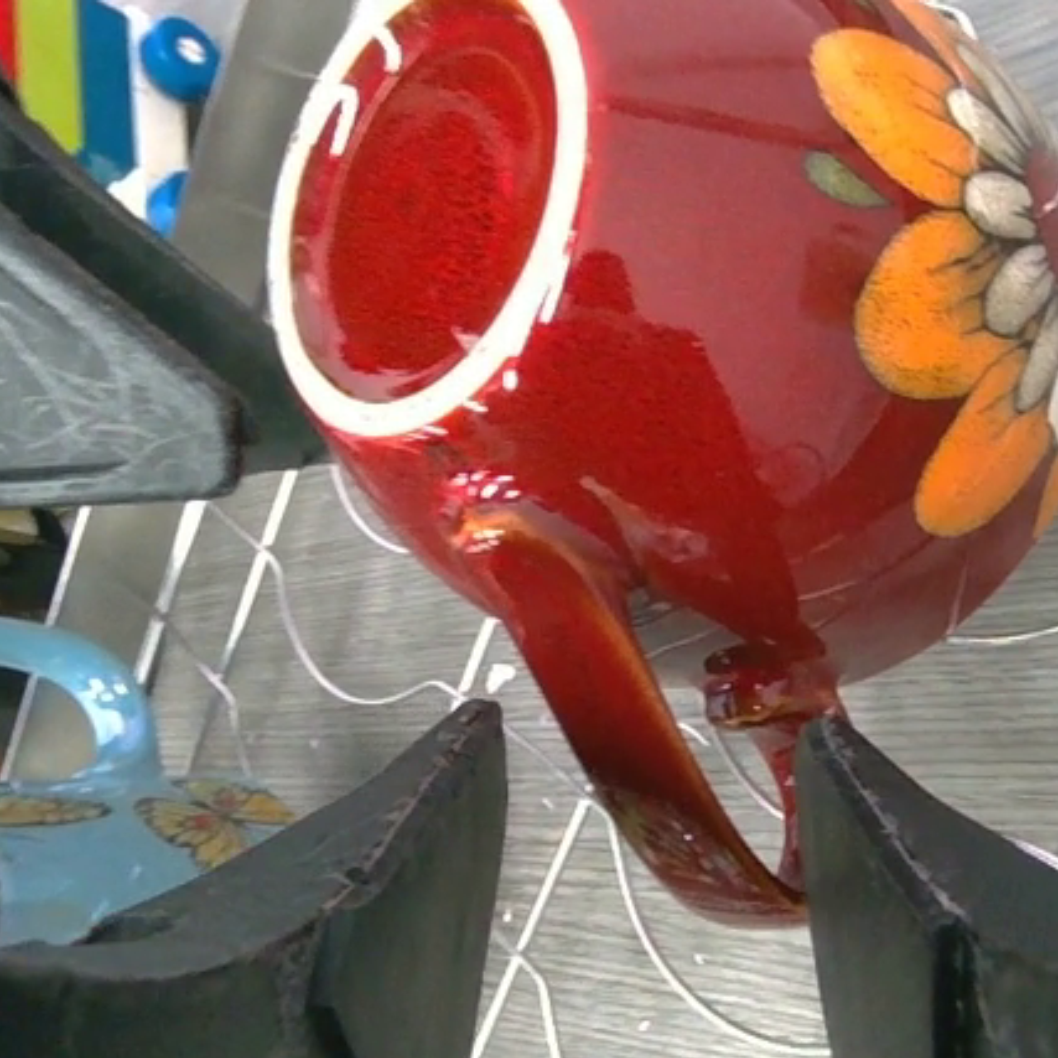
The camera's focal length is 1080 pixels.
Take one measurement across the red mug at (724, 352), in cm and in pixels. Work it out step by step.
Real span ~ 9.2 cm
Edges: (434, 572), (1039, 115)
Span in the image = sqrt((1039 - 434)**2 + (572 - 115)**2) = 758 px
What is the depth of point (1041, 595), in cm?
20.6
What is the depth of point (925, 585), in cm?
13.1
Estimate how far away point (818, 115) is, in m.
0.111
